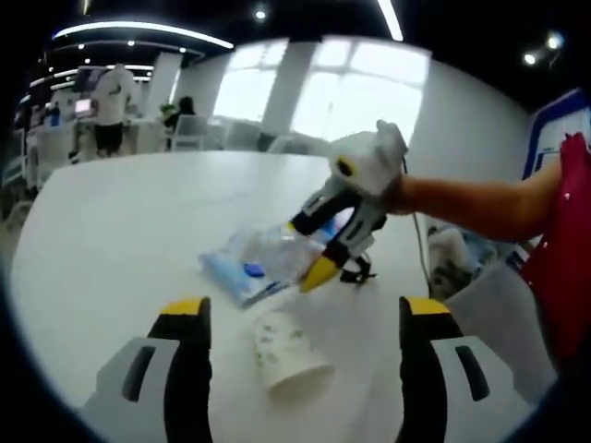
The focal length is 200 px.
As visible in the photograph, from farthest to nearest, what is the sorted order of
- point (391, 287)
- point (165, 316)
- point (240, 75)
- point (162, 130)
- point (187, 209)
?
point (240, 75) → point (162, 130) → point (187, 209) → point (391, 287) → point (165, 316)

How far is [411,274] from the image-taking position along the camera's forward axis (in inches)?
17.10

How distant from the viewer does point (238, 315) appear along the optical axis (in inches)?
8.90

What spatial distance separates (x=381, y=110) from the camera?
2133 millimetres

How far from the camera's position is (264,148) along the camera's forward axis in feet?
8.488

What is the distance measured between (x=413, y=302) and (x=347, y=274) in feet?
0.905

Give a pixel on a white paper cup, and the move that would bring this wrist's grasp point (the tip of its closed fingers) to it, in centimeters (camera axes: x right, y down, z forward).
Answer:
[286, 355], offset (-1.2, 7.0, 1.5)

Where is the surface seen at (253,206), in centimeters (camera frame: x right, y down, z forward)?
(-13.9, -3.0, 53.0)

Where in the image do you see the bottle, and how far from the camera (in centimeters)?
[275,251], 18.4 centimeters

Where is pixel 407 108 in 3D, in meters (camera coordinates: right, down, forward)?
(1.316, -1.374, 1.944)

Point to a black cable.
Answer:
(356, 272)

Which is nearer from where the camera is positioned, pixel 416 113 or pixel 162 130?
pixel 416 113

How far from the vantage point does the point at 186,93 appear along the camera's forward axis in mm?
4261

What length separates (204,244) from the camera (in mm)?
329

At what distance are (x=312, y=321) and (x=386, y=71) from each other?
114.81 inches

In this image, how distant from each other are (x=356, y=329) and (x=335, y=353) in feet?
0.190

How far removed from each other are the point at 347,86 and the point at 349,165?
2.809 m

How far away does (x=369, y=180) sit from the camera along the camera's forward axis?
0.610 feet

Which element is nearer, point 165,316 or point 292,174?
point 165,316

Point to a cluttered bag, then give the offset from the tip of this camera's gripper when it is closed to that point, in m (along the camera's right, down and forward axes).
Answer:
(448, 251), offset (1.303, 0.258, 1.266)

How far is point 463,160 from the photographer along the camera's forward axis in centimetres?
170.6
